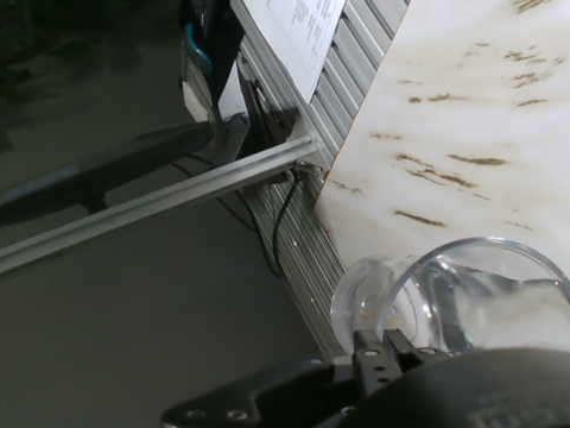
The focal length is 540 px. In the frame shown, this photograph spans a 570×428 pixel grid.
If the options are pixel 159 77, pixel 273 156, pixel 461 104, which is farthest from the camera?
pixel 159 77

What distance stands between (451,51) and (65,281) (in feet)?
3.33

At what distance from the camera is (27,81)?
141.8 centimetres

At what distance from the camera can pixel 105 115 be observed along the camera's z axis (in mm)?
1465

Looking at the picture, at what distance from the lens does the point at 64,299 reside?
3.918 feet

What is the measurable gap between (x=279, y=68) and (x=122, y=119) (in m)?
0.81

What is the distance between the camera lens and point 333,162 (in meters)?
0.74

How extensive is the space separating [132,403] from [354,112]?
2.638 ft

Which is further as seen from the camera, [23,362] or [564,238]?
[23,362]

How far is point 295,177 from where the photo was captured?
2.880 feet

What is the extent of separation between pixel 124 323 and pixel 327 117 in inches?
28.45

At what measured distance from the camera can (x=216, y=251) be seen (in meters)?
1.26

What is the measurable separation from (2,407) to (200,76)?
777mm

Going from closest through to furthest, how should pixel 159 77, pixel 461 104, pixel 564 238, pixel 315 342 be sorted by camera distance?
1. pixel 564 238
2. pixel 461 104
3. pixel 315 342
4. pixel 159 77

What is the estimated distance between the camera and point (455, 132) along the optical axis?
0.51 meters

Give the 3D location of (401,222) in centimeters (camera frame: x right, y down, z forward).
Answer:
(14.1, 1.1, 64.5)

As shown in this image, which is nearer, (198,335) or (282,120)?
(282,120)

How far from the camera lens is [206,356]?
1.17m

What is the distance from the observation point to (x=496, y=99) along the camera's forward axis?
17.67 inches

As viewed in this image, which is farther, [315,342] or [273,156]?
[315,342]

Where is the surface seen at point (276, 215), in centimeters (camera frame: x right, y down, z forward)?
(-1.7, 0.3, 103.1)

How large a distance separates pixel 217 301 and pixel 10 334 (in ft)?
1.44

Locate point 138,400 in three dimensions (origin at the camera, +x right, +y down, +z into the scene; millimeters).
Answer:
(-306, 388, 1126)
